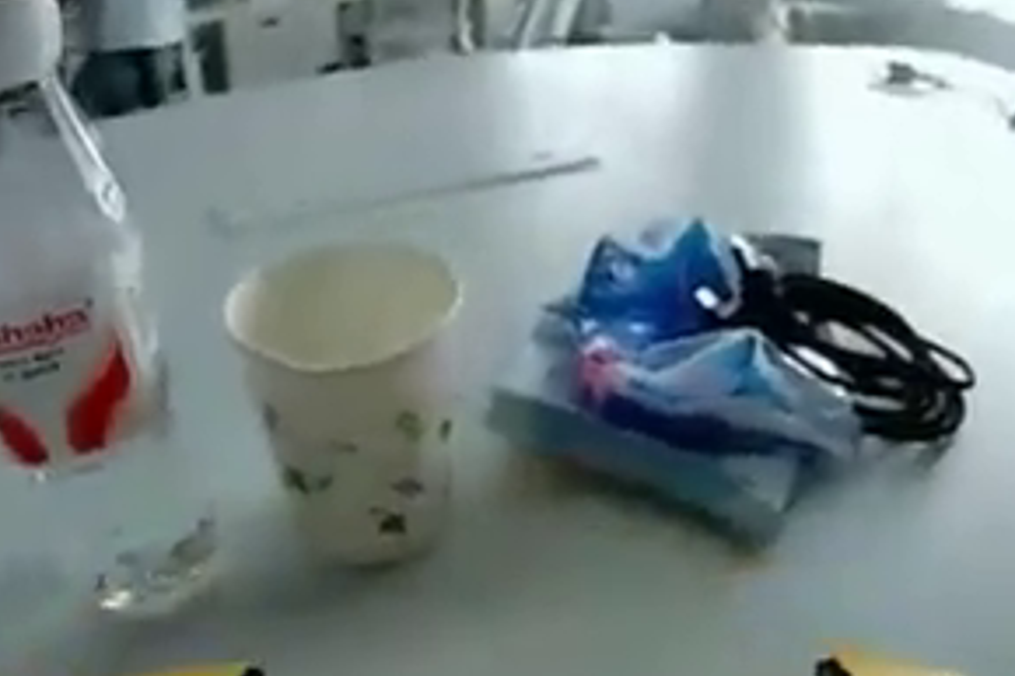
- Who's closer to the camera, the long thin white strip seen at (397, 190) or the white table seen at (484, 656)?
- the white table
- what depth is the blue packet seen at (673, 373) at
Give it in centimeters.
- about 24.3 cm
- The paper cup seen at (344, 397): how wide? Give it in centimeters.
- about 5.1 cm
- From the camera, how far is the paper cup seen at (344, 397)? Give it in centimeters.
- about 17.8 cm
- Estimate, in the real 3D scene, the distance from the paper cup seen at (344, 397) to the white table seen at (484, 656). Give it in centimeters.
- about 8.2 cm
